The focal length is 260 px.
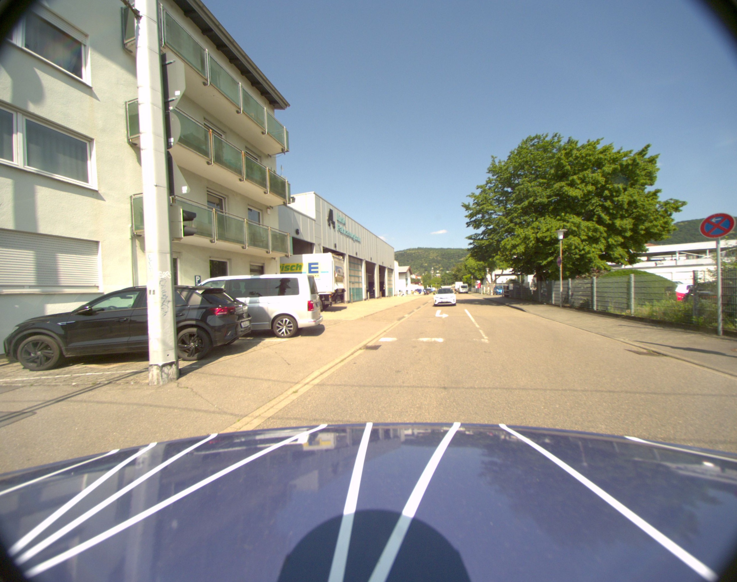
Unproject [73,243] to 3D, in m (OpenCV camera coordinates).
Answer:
(-7.50, -1.28, 6.54)

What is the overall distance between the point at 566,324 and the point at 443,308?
10.7 meters

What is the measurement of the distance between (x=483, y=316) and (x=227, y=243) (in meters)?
12.8

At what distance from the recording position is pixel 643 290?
418 inches

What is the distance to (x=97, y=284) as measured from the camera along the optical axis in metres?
7.01

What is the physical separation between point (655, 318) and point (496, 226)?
12341mm

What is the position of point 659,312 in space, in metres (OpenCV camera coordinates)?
(9.28, 0.61, 8.30)

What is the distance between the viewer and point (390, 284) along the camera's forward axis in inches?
1715

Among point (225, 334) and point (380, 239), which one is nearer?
point (225, 334)

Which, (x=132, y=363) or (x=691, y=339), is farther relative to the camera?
(x=691, y=339)

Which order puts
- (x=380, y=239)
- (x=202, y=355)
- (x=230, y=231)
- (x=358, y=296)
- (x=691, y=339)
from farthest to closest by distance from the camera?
(x=380, y=239) > (x=358, y=296) > (x=230, y=231) > (x=691, y=339) > (x=202, y=355)

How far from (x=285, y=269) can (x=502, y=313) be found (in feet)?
44.4

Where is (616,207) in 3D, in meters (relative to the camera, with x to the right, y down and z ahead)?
(14.68, -5.17, 15.43)

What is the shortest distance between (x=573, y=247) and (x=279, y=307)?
16.3 metres

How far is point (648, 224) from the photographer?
1540 centimetres

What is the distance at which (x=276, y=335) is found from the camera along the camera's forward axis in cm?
745

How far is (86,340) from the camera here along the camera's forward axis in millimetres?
4830

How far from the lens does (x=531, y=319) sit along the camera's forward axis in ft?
41.2

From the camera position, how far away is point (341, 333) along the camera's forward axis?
31.2 feet

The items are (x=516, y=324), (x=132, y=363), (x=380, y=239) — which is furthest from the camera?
(x=380, y=239)

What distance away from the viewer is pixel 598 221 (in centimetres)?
1695

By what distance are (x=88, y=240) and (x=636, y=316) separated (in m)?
17.3

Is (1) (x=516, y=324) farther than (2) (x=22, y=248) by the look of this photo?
Yes
